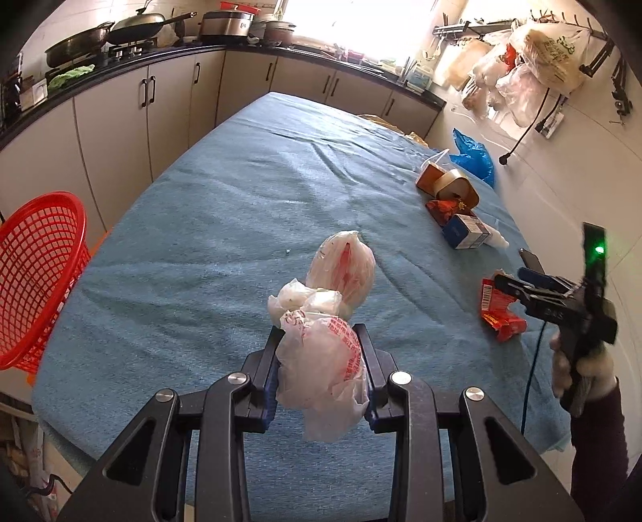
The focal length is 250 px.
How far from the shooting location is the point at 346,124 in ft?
1.534

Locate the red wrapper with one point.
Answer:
[500,309]

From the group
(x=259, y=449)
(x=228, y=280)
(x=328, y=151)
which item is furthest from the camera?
(x=328, y=151)

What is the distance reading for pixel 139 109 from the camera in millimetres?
639

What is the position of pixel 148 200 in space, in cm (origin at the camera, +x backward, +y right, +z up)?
(-18.6, -16.1, 6.3)

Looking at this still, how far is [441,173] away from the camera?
0.338m

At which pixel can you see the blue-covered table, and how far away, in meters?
(225, 225), 0.198 meters

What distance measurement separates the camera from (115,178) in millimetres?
689

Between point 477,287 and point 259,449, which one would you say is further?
point 477,287

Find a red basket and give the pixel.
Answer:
(36, 277)

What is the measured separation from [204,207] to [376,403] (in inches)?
8.13

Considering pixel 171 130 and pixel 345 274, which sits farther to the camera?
pixel 171 130

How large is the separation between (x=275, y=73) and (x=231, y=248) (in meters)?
1.546

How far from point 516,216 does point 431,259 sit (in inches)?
25.77

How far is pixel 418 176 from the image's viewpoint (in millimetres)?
403

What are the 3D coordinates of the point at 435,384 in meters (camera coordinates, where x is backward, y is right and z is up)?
(-0.166, 0.093, -0.094)

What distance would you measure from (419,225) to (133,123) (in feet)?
3.530

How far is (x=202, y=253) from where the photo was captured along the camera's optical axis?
0.572ft

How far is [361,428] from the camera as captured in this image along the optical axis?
132mm

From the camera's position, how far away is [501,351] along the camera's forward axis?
0.209 m
